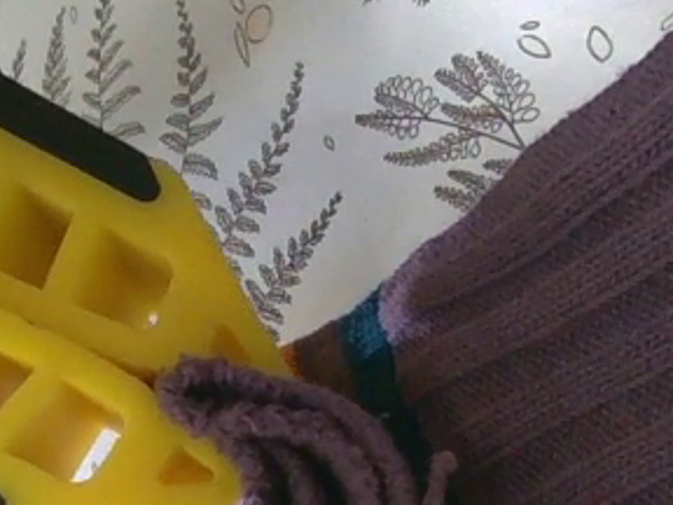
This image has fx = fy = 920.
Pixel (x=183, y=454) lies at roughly 4.2 in from the camera.
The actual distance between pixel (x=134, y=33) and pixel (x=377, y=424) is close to 5.3 in.
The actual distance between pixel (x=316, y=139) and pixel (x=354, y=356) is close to 1.9 in.
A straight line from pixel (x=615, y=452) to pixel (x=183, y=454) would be 2.1 in long.
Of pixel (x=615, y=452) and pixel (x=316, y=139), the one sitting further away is pixel (x=316, y=139).
